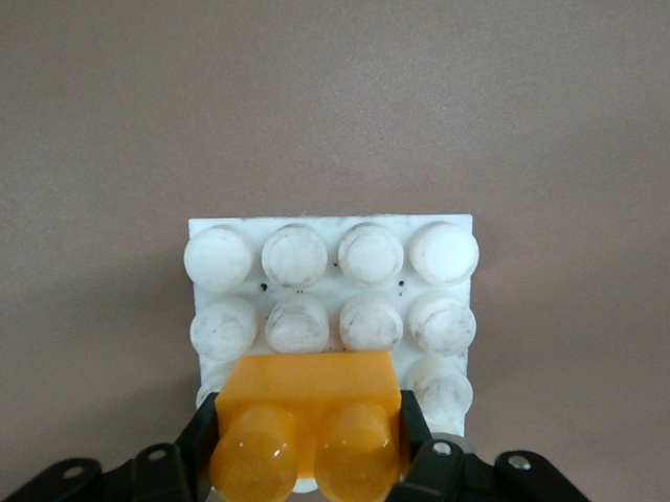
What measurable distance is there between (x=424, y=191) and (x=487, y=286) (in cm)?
5.4

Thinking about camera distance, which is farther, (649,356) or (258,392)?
(649,356)

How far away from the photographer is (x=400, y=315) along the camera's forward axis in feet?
0.595

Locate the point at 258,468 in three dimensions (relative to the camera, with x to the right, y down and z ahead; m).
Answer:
(-0.023, 0.062, 0.118)

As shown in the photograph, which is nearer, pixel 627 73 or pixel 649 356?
pixel 627 73

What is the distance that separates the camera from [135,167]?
0.177 m

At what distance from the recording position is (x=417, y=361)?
18.3 cm

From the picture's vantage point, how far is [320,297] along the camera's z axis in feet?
0.589

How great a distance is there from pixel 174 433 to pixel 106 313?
0.220 ft

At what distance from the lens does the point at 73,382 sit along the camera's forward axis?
0.628ft

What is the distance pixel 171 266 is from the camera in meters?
0.184

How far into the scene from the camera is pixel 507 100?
7.01 inches

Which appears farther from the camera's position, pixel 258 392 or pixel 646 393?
pixel 646 393

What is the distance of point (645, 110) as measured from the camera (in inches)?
7.12

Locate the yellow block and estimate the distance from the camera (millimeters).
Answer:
[311, 424], 135 millimeters

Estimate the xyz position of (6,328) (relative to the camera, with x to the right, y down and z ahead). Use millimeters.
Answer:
(-153, 34, 186)

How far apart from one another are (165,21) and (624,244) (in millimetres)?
228

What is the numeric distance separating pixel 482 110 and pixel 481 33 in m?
0.032
